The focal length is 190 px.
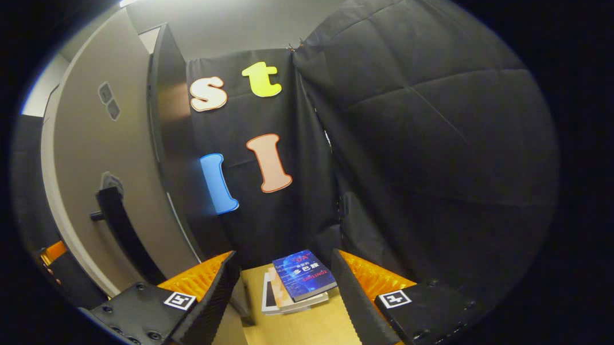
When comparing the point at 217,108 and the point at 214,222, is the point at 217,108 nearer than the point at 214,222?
No

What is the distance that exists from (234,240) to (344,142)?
2.418ft

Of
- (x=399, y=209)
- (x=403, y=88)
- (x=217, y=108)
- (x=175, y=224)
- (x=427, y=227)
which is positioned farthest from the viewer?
(x=217, y=108)

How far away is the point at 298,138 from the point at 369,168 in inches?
16.60

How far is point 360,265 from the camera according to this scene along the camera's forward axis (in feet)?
0.38

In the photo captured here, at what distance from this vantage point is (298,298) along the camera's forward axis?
17.47 inches

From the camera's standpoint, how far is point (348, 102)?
0.68 metres

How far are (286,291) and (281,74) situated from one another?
1183 millimetres

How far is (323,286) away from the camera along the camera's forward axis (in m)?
0.47

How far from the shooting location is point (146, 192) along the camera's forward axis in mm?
238

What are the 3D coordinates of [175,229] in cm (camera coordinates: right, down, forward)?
(-23.8, 12.0, 26.1)

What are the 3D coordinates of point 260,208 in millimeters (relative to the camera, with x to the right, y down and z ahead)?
(-224, 198, 856)

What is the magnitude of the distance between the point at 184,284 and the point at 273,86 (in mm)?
1042

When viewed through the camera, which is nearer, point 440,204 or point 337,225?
point 440,204

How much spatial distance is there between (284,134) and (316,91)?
30.5 centimetres

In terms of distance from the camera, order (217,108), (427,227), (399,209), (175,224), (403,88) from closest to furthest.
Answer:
(175,224), (403,88), (427,227), (399,209), (217,108)

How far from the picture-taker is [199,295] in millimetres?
67

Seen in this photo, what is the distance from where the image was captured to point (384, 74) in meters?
0.48

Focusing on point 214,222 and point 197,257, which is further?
point 214,222

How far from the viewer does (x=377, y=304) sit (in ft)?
0.21

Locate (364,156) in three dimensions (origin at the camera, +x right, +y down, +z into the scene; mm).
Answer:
(234, -72, 718)

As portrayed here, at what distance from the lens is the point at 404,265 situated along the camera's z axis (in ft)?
2.06

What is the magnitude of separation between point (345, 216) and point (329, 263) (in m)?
0.35
